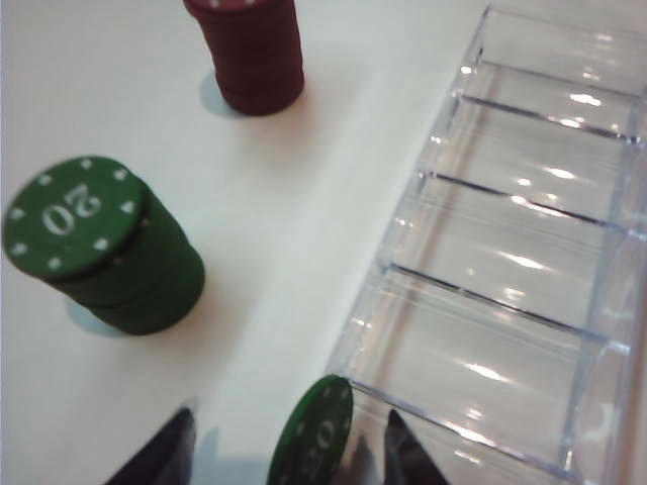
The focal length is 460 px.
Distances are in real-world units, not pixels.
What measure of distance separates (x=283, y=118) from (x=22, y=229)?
0.115m

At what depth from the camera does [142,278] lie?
133mm

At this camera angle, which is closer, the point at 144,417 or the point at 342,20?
the point at 144,417

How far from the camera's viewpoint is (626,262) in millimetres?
163

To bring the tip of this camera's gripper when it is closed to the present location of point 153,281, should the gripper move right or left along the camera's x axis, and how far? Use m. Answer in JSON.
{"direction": "left", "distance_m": 0.044}

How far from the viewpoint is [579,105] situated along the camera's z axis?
0.648 feet

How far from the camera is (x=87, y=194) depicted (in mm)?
128

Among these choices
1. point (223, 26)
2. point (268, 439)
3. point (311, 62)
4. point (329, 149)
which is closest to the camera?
point (268, 439)

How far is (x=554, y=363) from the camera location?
0.488ft

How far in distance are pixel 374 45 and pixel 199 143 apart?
9.7cm

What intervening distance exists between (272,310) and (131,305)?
46mm

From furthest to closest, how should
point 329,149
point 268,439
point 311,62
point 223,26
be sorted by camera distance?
point 311,62
point 329,149
point 223,26
point 268,439

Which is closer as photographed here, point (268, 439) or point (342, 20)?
point (268, 439)

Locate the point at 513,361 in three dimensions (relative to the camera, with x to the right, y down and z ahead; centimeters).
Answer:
(5.9, 3.8, 15.0)

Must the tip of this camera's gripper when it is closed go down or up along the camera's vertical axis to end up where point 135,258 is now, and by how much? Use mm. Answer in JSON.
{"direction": "up", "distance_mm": 34}

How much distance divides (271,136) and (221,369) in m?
0.101

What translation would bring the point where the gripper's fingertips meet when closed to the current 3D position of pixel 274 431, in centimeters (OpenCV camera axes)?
(-0.9, 2.1, 5.0)

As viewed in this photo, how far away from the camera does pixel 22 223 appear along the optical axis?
12.5cm

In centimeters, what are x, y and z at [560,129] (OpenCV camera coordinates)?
(9.5, -4.8, 19.2)

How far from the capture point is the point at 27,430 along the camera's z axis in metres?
0.150

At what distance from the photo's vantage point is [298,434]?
11.0cm

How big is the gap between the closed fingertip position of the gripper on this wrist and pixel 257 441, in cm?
5.6

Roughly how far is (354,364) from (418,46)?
0.156 meters

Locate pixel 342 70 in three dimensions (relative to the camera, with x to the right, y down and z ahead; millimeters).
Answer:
(5, -82, 218)

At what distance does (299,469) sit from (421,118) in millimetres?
148

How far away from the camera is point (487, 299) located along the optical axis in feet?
0.520

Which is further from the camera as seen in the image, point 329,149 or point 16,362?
point 329,149
